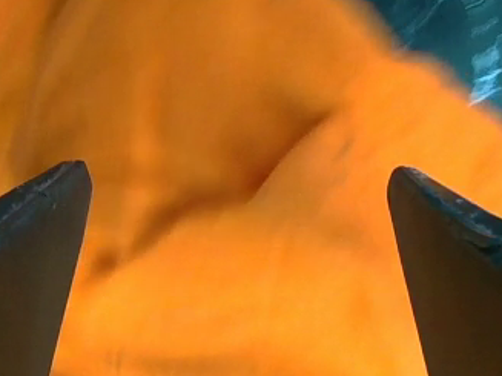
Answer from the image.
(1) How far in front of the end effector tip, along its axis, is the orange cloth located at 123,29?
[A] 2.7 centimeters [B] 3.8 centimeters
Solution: B
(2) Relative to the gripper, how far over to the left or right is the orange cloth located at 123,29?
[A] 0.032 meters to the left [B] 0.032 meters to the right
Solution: A
